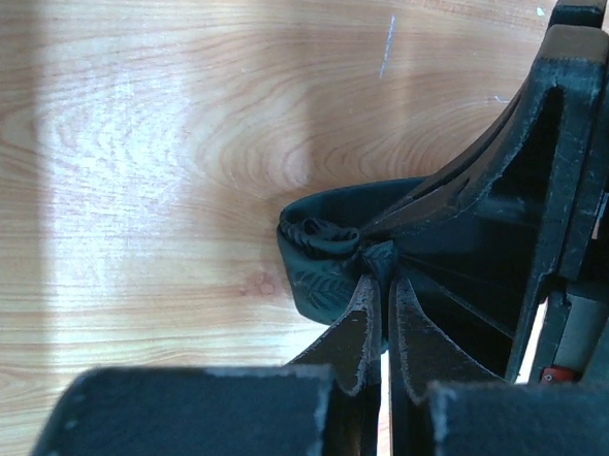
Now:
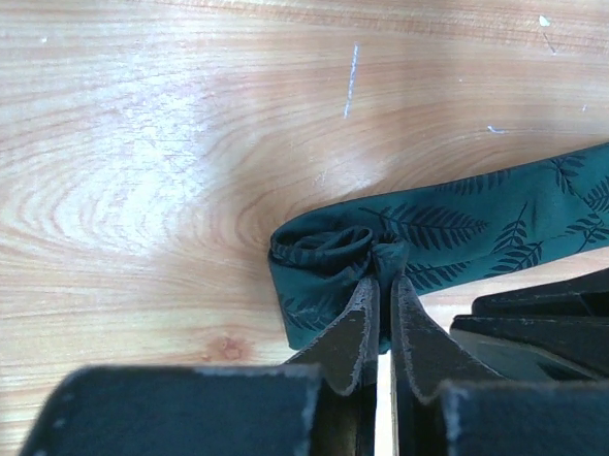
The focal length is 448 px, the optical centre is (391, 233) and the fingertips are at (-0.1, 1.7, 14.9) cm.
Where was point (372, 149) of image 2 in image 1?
[401, 106]
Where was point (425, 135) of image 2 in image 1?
[444, 98]
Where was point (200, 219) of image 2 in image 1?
[252, 155]
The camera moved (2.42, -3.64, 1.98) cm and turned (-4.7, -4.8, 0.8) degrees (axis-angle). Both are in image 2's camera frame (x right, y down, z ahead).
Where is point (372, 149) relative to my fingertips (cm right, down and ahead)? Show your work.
Match in image 1: (401, 106)
Lens distortion: small
With the camera's turn undone = (401, 106) rotated by (4.7, 4.8, -0.8) degrees = (437, 64)
Shift in y = 64 - 149 = -85 px
Pixels from centre = 64 - 233 = -169 px
Depth = (focal length * move down - pixels from centre * move ahead) / shift = (448 * (-3.64) - (-169) * 1.98) / (-85) = (-1630.72 - (-334.62)) / (-85) = -1296.1 / (-85) = 15.2 cm
Right of the camera = (x - centre x) * depth / focal length = (372 - 391) * 15.2 / 448 = -0.6 cm
Down from the camera = (y - centre y) * depth / focal length = (149 - 233) * 15.2 / 448 = -2.9 cm
From the fingertips = (right, down, depth) - fingertips = (-0.6, -2.9, 15.2) - (-0.1, 1.7, 14.9) = (-0.5, -4.6, 0.3) cm
Between the fingers? no
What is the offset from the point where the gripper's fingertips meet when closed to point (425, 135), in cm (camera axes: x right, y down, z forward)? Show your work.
Match in image 1: (444, 98)
Lens distortion: small
With the camera's turn undone = (444, 98) rotated by (4.7, 4.8, -0.8) degrees = (482, 54)
Shift in y = 54 - 135 = -81 px
Pixels from centre = 54 - 233 = -179 px
Depth = (focal length * move down - pixels from centre * move ahead) / shift = (448 * (-3.64) - (-179) * 1.98) / (-81) = (-1630.72 - (-354.42)) / (-81) = -1276.3 / (-81) = 15.8 cm
Right of the camera = (x - centre x) * depth / focal length = (425 - 391) * 15.8 / 448 = 1.2 cm
Down from the camera = (y - centre y) * depth / focal length = (135 - 233) * 15.8 / 448 = -3.5 cm
From the fingertips = (right, down, depth) - fingertips = (1.2, -3.5, 15.8) - (-0.1, 1.7, 14.9) = (1.3, -5.2, 0.9) cm
Between the fingers? no
